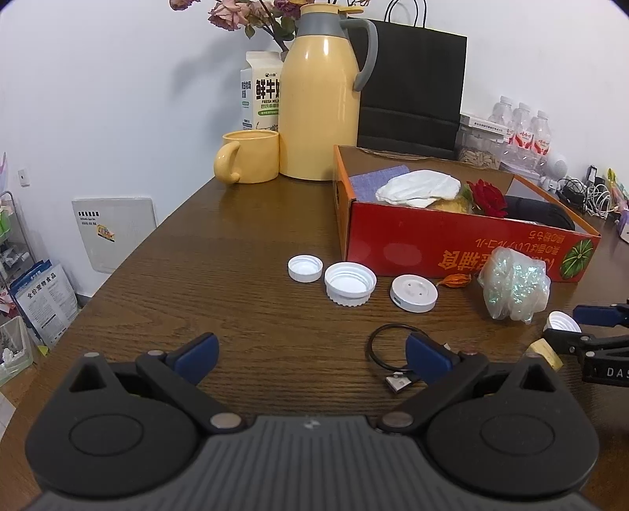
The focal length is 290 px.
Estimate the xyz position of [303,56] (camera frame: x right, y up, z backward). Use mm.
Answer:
(-15, 320, -374)

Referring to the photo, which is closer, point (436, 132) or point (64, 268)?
point (436, 132)

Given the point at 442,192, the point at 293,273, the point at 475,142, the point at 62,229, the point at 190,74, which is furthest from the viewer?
the point at 62,229

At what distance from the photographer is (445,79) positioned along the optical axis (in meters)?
0.466

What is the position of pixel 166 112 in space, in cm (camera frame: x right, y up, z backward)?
(-40.4, 41.5, -66.1)

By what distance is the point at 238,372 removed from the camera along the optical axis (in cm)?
17.3

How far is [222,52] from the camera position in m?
0.569

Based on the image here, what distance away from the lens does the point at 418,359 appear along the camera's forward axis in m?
0.120

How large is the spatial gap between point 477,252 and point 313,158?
0.304 metres

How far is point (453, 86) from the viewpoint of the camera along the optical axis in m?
0.469

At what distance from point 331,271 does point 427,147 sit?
1.507ft

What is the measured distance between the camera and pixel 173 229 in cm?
32.5

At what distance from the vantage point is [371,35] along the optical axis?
336 millimetres

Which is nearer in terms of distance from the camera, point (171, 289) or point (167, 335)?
point (167, 335)

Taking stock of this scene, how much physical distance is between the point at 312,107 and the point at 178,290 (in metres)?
0.337

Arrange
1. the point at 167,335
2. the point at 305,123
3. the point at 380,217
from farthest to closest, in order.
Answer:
the point at 305,123 > the point at 380,217 > the point at 167,335

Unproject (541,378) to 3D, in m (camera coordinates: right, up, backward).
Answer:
(0.075, -0.038, -0.069)

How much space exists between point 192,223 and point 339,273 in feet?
0.679

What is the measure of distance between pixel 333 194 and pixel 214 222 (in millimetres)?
171

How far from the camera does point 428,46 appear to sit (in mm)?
438

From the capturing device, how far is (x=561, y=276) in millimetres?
257

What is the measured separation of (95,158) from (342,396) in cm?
104.0

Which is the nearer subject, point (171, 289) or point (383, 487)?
point (383, 487)
